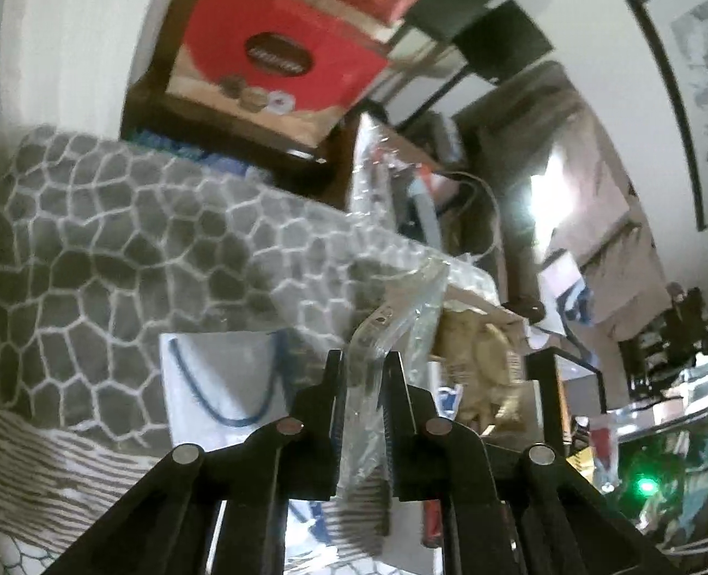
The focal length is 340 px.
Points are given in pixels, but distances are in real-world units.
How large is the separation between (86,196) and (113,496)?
0.211 metres

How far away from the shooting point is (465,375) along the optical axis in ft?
0.993

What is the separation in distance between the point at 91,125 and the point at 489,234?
77.8 cm

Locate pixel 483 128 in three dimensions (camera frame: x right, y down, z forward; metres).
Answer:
(0.414, -0.507, 0.940)

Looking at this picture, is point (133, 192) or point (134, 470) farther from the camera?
point (133, 192)

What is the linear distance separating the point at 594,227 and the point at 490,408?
106.5 centimetres

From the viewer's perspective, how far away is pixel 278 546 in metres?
0.048

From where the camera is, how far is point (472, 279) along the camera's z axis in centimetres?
44.4

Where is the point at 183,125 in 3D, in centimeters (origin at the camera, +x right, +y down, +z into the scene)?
(-30.3, -28.3, 49.0)

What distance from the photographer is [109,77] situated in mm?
284

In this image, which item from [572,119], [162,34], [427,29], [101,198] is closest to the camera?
[101,198]

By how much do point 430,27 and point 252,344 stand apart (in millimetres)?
682

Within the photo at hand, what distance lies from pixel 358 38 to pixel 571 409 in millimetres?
809

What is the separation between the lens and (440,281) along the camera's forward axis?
174 millimetres

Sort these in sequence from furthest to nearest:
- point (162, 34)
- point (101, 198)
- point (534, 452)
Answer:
point (162, 34) → point (101, 198) → point (534, 452)

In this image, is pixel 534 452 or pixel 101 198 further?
pixel 101 198

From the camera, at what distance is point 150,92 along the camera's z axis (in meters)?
0.442

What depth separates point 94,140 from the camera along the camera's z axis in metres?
0.202

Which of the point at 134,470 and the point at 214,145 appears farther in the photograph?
the point at 214,145

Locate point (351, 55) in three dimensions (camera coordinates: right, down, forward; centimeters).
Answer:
(-0.6, -36.4, 44.0)

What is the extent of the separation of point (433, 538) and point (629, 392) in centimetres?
234.3

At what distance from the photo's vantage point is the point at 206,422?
0.195 m

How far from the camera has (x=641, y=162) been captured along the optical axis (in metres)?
1.001
